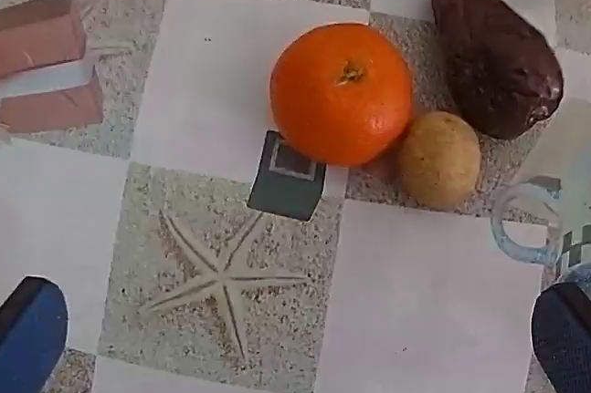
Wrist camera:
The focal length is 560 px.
<question>The small tan fruit at pixel (439, 157) width?</question>
<answer>Approx. 2.2 cm</answer>
<question>i need the depth for the small tan fruit at pixel (439, 157)</question>
<answer>Approx. 14.2 cm</answer>
<question>Tell me the distance from the camera to the wrinkled dark fruit at pixel (505, 78).</question>
<answer>Approx. 14.3 cm</answer>
<question>Compute the norm of the vector from the wrinkled dark fruit at pixel (505, 78) to the small tan fruit at pixel (439, 157).</question>
<answer>Approx. 2.8 cm</answer>
